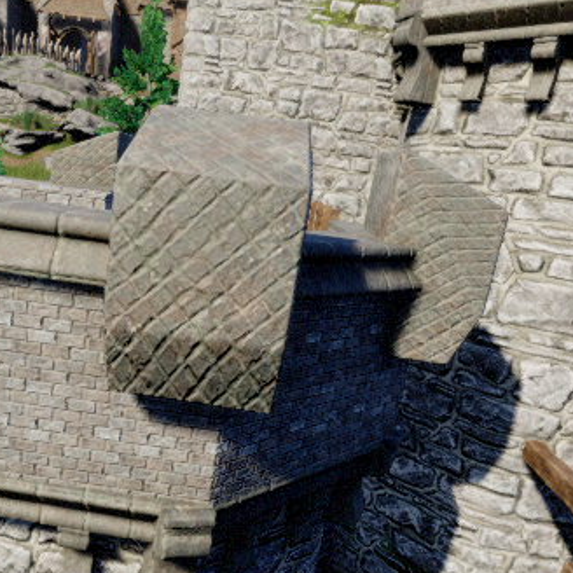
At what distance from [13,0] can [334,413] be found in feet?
179

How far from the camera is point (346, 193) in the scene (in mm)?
12433

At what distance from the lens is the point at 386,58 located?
12.0m

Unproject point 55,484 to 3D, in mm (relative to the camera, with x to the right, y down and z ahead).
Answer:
(-2191, 1879, 4886)

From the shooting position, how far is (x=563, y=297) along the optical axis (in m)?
9.55

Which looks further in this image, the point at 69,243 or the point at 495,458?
the point at 495,458

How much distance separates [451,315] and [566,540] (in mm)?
6362

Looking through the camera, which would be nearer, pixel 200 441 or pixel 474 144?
pixel 200 441

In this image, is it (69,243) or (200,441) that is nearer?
(69,243)

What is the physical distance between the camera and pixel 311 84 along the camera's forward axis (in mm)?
11997

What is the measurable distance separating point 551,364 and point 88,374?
7.81 m

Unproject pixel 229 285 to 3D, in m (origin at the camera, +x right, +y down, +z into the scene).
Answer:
(-0.43, 0.01, 3.98)

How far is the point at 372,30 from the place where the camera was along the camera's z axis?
39.0 feet

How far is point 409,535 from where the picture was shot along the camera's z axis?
36.3ft

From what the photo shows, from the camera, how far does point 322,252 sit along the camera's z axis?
526cm

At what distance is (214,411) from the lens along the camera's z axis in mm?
4902

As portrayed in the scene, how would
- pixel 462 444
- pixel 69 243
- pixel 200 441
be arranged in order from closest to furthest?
pixel 69 243, pixel 200 441, pixel 462 444

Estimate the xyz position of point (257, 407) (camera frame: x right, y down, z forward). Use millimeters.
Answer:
(-251, 978, 4401)

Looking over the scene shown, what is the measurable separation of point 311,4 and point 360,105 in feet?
7.14

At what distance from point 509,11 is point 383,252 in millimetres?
5551

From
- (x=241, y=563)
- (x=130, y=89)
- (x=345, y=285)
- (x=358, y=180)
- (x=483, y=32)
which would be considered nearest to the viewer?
(x=345, y=285)

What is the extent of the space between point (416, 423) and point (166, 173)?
28.1 feet

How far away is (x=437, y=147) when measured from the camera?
10.7 m
